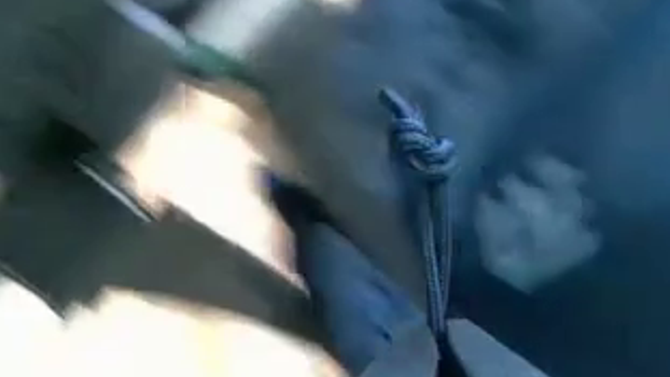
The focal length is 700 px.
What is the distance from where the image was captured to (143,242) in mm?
137

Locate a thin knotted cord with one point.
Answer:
[423,210]

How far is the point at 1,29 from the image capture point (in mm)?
123

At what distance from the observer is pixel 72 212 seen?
13.3cm

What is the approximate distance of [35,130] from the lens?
0.130m

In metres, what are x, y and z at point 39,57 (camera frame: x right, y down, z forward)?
(-0.051, -0.023, 0.126)

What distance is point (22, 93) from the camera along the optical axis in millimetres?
127

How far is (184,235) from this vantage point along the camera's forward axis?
14.1 cm

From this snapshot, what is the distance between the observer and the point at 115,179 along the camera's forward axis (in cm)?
13.4

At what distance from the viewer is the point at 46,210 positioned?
13.2 centimetres
